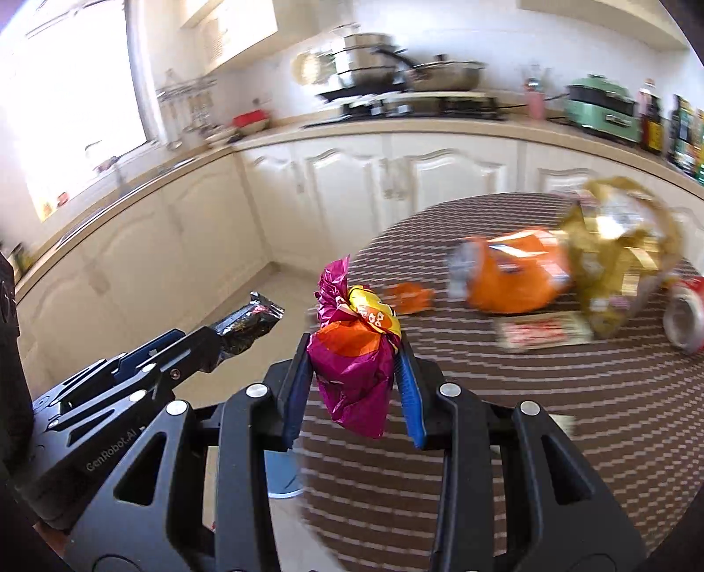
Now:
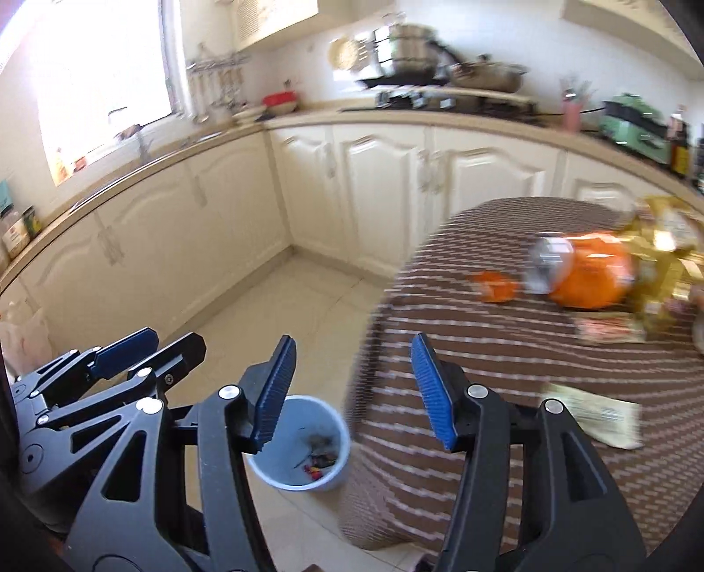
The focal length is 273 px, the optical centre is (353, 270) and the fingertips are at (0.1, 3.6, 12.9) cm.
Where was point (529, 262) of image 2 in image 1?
[453, 269]
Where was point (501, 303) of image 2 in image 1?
[416, 314]
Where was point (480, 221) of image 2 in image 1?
[414, 230]
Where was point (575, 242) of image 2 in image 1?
[504, 242]
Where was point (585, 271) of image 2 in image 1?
[506, 274]
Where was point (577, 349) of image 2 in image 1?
[496, 358]
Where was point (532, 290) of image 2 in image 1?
[452, 298]
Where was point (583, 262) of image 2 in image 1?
[504, 265]
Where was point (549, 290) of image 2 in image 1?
[468, 297]
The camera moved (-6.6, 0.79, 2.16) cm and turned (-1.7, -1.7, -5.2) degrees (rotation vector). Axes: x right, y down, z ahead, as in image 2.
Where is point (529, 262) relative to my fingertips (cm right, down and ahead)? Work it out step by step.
Match in image 1: (453, 269)
Lens distortion: too large to triangulate
Estimated depth ≈ 22.0 cm
Right of the camera ≈ 16.7 cm
Down from the camera ≈ -0.8 cm
From the fingertips = (right, down, depth) − fingertips = (16.7, -0.8, 22.0) − (0.1, 3.6, 12.9) = (16.6, -4.4, 9.1) cm
Would the fingertips close on that exact spot? no
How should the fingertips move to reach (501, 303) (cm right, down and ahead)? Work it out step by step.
Match in image 1: (416, 314)
Lens distortion: too large to triangulate
Estimated depth ≈ 19.7 cm
Right of the camera ≈ 12.0 cm
Down from the camera ≈ 2.6 cm
From the fingertips = (right, down, depth) − fingertips = (12.0, 2.6, 19.7) − (0.1, 3.6, 12.9) = (11.9, -1.0, 6.8) cm
Would the fingertips close on that exact spot? no
